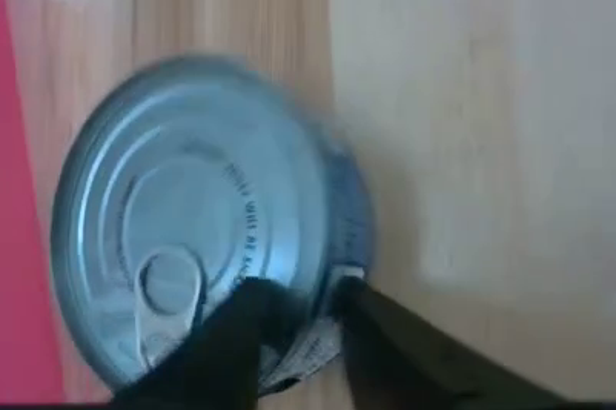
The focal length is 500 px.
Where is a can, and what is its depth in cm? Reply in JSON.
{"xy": [212, 192], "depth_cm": 10.8}
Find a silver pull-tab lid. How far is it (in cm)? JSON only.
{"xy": [171, 281], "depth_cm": 10.9}
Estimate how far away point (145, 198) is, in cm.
11.5
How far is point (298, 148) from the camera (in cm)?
10.1
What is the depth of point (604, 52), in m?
0.101
